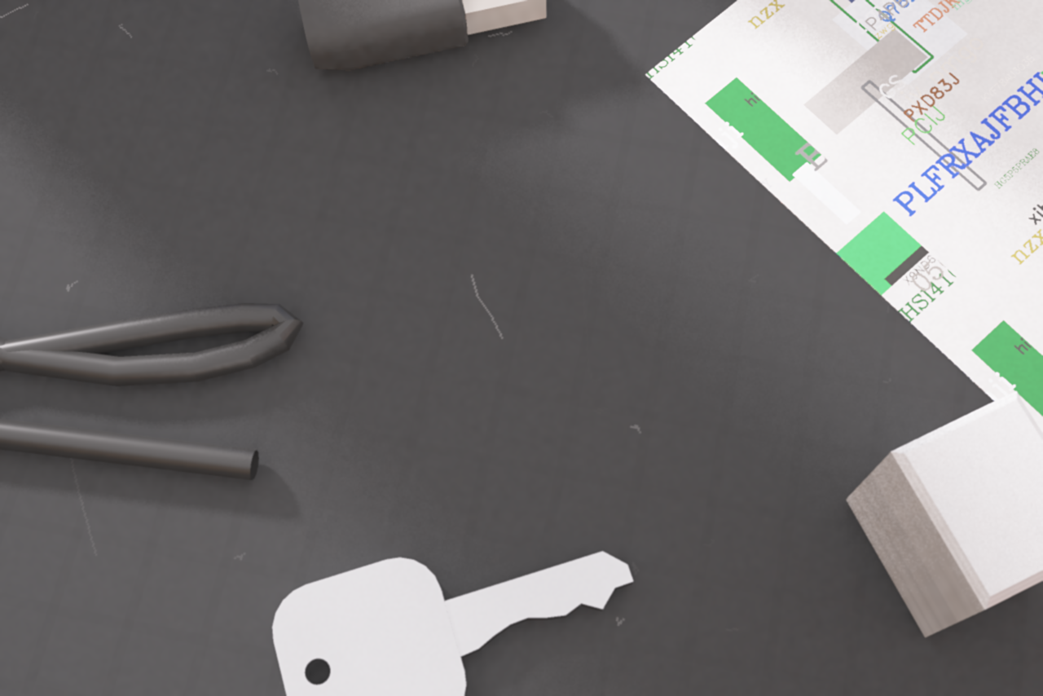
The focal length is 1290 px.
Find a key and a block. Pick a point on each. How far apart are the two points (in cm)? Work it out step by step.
Key: at (414, 624), depth: about 19.7 cm
Block: at (960, 513), depth: about 17.3 cm
Gap in the image plane: about 7.8 cm
Depth gap = 19.7 - 17.3 = 2.4 cm
Straight-line distance = sqrt(gap in the image plane^2 + depth gap^2) = sqrt(7.8^2 + 2.4^2) = 8.2 cm
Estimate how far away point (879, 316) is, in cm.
21.6
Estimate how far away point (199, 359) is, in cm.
21.1
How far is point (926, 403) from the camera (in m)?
0.211
